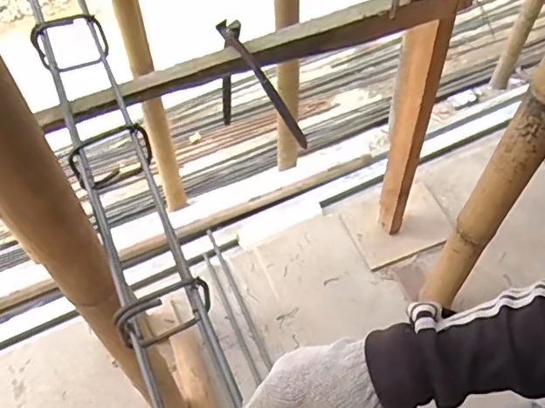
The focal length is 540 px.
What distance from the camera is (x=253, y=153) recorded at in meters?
2.557

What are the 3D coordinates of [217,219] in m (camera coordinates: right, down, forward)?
(-0.213, 0.059, 2.080)

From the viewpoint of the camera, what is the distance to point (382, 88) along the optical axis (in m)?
2.765

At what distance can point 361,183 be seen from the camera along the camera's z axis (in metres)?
2.228

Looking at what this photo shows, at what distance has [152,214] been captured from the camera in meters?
2.173

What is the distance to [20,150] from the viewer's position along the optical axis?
463mm

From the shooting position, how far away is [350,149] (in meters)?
2.334

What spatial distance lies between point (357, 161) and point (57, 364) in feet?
4.569

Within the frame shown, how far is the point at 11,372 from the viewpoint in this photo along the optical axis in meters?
1.563

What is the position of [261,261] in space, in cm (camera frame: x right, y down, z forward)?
(-3.5, 18.5, 174.9)

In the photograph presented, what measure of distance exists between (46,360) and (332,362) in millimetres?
1409

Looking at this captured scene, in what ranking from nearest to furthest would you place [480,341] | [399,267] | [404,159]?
[480,341]
[404,159]
[399,267]

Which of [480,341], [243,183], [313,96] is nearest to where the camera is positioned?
[480,341]

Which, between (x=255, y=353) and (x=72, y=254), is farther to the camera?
(x=255, y=353)

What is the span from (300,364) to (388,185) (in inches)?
48.13

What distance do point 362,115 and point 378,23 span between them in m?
1.886

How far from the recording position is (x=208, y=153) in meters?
2.521

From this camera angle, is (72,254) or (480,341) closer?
(480,341)

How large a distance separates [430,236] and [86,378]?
1.155 m

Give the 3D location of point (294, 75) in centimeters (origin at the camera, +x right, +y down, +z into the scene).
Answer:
(7.9, -45.9, 192.9)

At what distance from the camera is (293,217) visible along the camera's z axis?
2157 mm

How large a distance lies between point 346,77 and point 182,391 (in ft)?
6.201

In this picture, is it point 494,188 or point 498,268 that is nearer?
point 494,188
